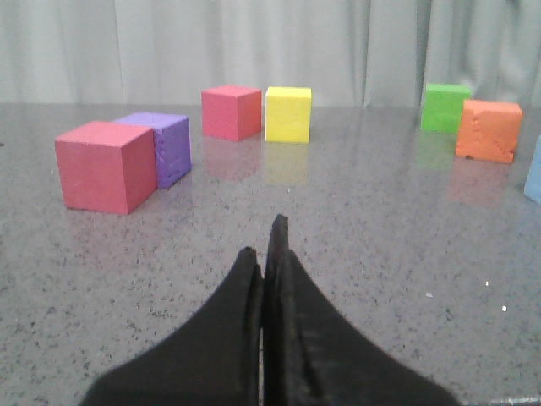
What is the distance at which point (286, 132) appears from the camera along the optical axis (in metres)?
0.558

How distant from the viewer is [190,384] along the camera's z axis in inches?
2.10

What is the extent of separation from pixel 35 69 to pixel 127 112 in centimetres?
18.9

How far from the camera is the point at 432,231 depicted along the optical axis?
34.2cm

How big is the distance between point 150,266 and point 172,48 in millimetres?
533

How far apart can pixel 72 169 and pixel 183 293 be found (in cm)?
16.3

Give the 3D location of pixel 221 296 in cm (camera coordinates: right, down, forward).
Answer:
(-1.0, 2.3, 8.7)

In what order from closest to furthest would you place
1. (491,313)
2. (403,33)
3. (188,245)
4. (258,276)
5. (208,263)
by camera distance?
(258,276)
(491,313)
(208,263)
(188,245)
(403,33)

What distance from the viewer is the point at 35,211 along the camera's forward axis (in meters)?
0.360

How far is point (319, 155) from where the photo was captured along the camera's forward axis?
1.697ft

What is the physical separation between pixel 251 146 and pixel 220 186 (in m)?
0.139

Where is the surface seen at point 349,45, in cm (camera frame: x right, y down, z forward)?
(13.9, -24.7, 74.1)

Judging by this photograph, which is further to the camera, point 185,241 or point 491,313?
point 185,241

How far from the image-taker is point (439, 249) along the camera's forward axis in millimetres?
316

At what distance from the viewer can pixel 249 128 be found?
58.1 cm

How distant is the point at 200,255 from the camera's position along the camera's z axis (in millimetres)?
302

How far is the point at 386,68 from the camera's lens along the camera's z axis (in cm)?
75.6

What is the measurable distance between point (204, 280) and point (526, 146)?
49.8 cm

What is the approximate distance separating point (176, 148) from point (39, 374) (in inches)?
9.92

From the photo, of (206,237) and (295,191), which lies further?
(295,191)

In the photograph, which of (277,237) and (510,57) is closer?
(277,237)

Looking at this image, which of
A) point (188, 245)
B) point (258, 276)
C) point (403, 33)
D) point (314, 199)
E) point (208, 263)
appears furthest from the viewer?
point (403, 33)

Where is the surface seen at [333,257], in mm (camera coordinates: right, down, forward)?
(45, 53, 302)
